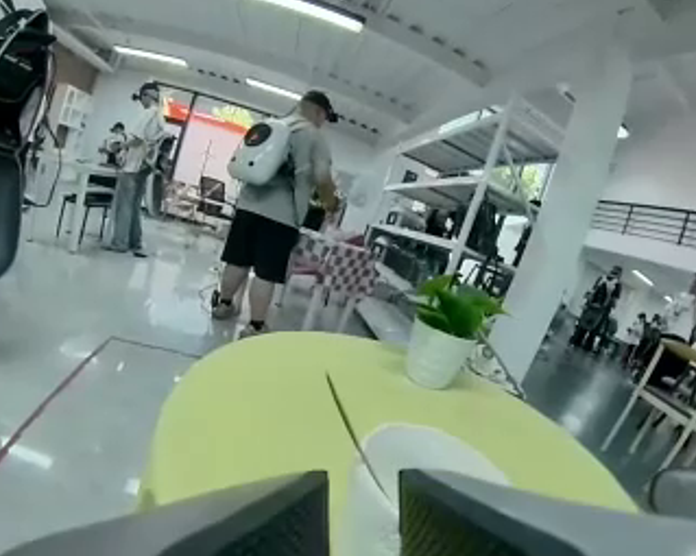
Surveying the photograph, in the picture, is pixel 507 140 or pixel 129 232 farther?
pixel 129 232

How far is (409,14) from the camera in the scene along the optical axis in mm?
2281

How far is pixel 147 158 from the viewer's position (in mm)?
2654

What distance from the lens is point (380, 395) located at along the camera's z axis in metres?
0.434

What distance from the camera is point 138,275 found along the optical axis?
2344 millimetres

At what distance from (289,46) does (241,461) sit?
4.242 m

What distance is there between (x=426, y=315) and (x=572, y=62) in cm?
234.7

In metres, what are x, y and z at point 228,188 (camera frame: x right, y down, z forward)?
(-1.717, -1.298, 4.533)

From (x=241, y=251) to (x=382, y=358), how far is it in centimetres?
155.8

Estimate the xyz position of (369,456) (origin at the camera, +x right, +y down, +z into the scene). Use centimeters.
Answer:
(1.3, 10.8, 18.2)

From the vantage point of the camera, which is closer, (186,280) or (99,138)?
(186,280)

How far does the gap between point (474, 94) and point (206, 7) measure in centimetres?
288.7

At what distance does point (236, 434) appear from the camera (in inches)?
10.80

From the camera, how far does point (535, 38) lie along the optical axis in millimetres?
1959

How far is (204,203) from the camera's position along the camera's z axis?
4.325 meters

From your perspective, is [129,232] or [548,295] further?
[129,232]

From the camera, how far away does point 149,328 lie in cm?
167.5

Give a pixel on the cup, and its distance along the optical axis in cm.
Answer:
(413, 448), 19.5 cm
